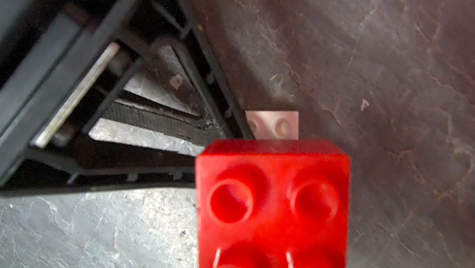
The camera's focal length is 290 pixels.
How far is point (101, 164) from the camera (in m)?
0.08
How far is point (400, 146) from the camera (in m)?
0.16
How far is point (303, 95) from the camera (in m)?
0.16
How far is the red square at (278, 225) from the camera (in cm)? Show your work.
True span ≈ 3.1 cm
Edge pixels: (199, 225), (347, 226)
Span in pixels = √((347 − 199)² + (226 − 225)²) = 148 px
Depth = focal length × true span ÷ span in pixels = 290 × 3.1 ÷ 148 = 6.1 cm
